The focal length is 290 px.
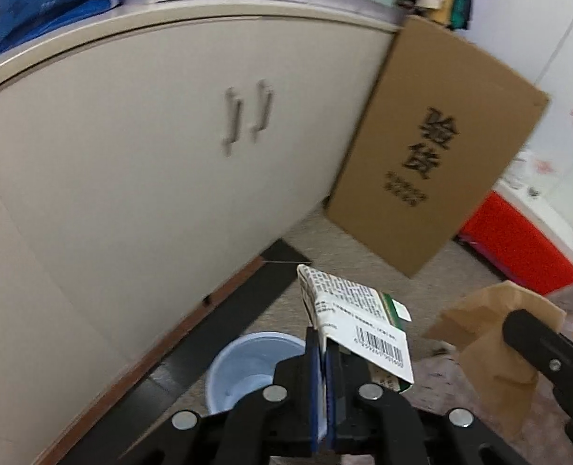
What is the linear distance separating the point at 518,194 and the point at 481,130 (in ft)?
1.95

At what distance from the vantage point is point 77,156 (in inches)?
10.30

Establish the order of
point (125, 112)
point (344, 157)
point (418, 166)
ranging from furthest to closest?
point (344, 157)
point (418, 166)
point (125, 112)

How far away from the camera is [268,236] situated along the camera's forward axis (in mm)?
905

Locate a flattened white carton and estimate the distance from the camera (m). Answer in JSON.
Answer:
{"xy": [358, 324], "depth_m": 0.115}

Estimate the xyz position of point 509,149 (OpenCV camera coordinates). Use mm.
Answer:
(581, -242, 583)

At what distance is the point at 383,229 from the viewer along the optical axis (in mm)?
1003

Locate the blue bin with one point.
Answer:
(239, 371)

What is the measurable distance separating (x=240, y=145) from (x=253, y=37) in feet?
0.68

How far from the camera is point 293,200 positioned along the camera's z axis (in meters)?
0.87

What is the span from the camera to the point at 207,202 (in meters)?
0.54

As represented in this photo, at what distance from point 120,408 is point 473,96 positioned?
1242mm

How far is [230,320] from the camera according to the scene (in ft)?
2.69

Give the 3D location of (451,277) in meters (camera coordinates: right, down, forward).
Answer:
(0.702, 0.181, 1.087)

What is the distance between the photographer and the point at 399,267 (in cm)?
103.9

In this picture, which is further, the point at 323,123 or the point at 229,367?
the point at 323,123

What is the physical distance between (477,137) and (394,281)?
0.60 meters

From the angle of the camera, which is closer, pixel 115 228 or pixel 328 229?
pixel 115 228

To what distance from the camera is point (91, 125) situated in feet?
0.83
